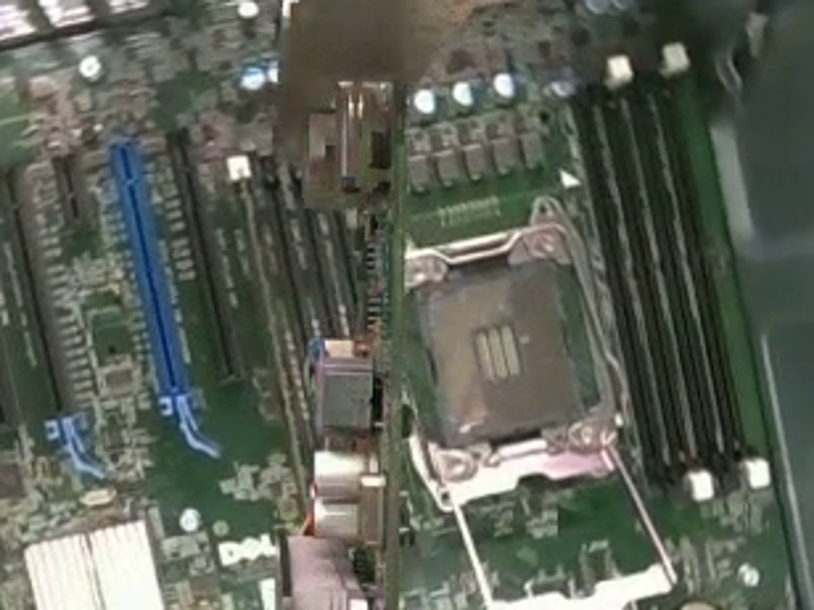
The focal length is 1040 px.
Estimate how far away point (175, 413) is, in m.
0.368
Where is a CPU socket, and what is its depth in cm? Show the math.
Pixel: (514, 402)
Edges: (476, 240), (524, 475)
Apparent size = √((524 − 476)² + (475 − 240)²) = 240 px
Real size ≈ 8.5 cm
Distance from the camera = focal length × real size / apparent size = 1040 × 8.5 / 240 = 36.8 cm
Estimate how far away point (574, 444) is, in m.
0.371
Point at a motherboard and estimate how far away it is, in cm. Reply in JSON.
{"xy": [91, 297], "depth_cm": 37.2}
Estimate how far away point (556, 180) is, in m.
0.373
